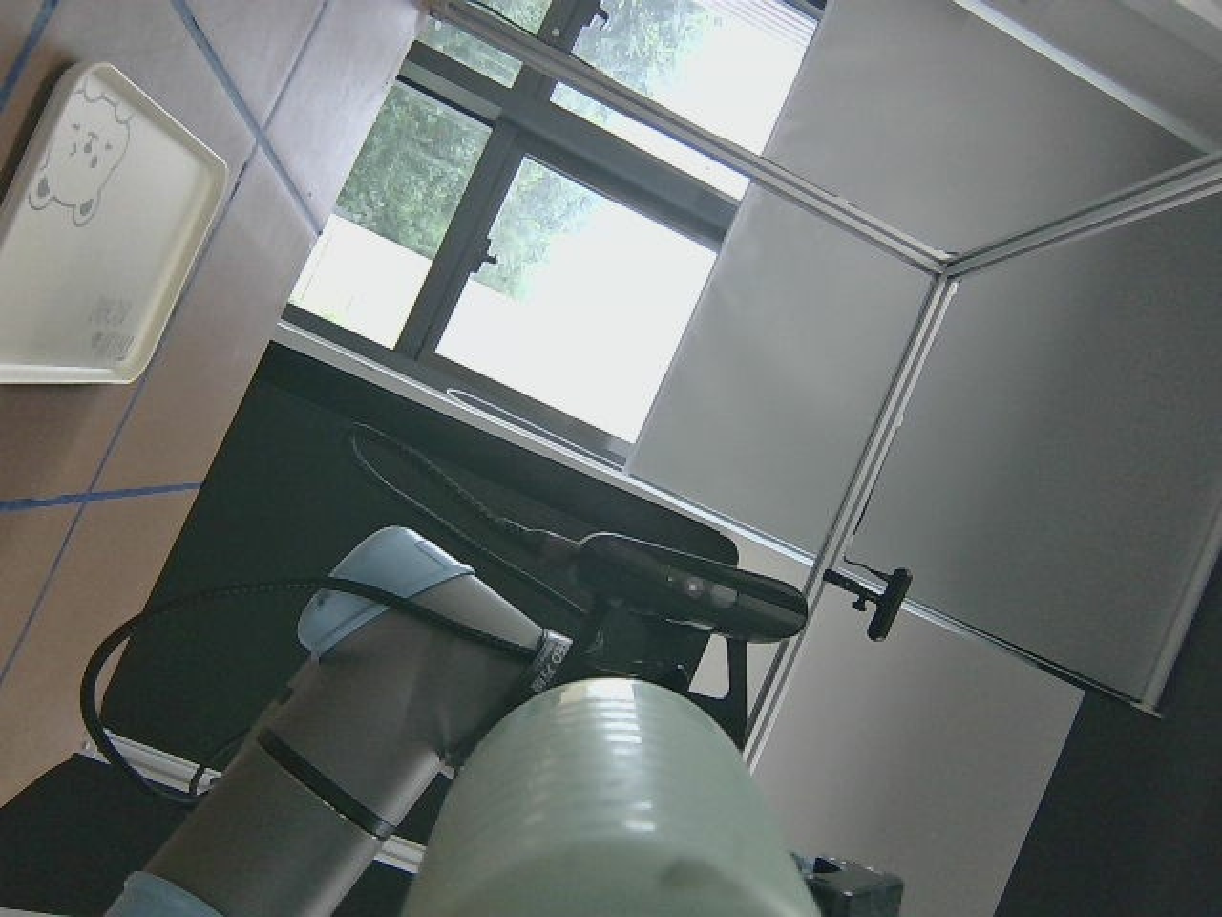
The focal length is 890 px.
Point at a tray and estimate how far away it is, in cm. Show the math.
Pixel: (111, 201)
Opposite edges: (29, 383), (156, 105)
Apparent span = sqrt((156 - 29)^2 + (383 - 105)^2) = 306 px
Actual span: about 22.3 cm
Distance from the camera = focal length * actual span / apparent span = 890 * 22.3 / 306 = 64.9 cm
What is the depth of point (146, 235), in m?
0.738
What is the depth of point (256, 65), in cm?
80.9
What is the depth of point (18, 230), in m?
0.553
